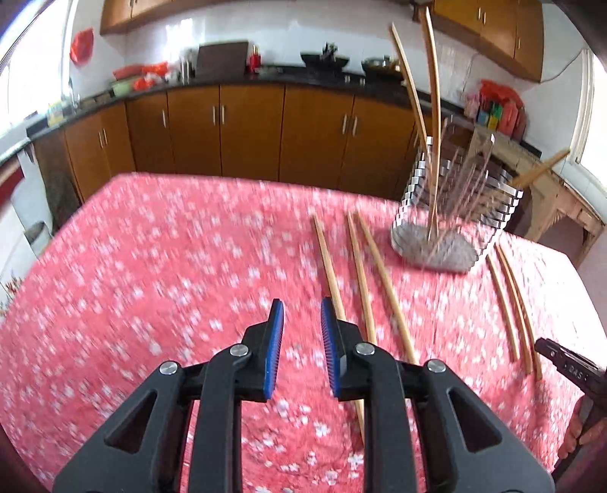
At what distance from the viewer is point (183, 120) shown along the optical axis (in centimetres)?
116.9

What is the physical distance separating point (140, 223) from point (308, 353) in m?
0.264

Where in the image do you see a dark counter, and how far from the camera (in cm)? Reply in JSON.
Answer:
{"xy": [265, 77], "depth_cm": 107.7}

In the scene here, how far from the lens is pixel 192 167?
1401 millimetres

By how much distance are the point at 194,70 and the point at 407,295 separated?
2.069m

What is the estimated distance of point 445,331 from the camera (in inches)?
7.54

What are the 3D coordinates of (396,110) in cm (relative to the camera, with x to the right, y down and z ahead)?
(52.2, -75.7, 107.0)

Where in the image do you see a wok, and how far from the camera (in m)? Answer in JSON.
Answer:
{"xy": [325, 63], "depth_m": 1.057}

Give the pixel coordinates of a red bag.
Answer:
(81, 45)

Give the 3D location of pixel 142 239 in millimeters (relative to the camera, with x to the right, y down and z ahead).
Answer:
(-196, -8, 237)

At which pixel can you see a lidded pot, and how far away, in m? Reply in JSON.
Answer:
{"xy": [376, 62], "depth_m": 1.056}

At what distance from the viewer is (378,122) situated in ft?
3.731

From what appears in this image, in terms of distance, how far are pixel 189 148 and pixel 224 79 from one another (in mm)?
506

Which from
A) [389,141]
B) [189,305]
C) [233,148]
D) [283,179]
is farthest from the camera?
[283,179]

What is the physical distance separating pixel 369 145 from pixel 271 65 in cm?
99.0

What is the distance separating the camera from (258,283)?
8.48 inches

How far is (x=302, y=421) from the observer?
5.07 inches

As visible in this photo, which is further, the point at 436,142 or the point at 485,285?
the point at 485,285

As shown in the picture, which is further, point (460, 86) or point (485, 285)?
point (460, 86)

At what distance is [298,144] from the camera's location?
1.276 meters

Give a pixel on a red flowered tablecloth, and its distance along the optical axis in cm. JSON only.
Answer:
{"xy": [159, 265], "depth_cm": 21.3}

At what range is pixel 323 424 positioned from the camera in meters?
0.128
